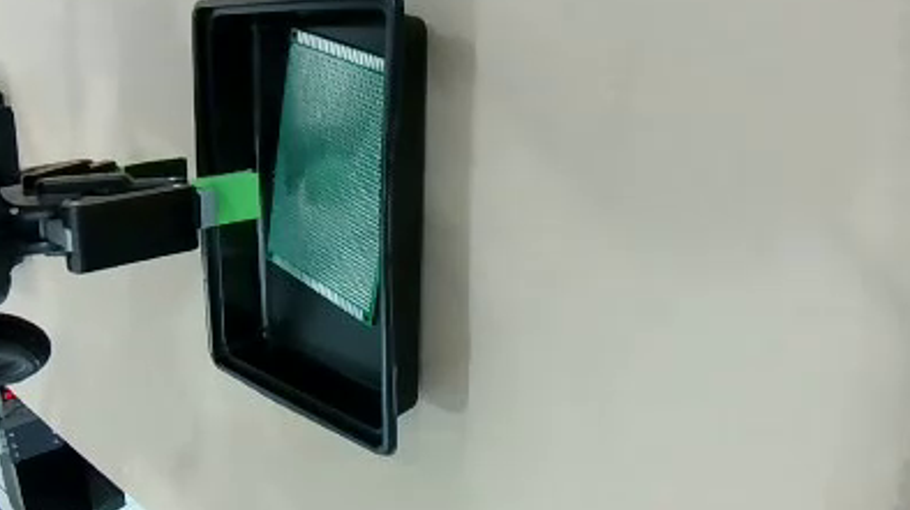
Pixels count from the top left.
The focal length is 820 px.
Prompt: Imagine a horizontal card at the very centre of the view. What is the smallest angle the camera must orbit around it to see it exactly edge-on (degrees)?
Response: Around 46 degrees

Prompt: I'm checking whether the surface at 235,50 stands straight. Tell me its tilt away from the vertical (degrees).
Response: Around 9 degrees

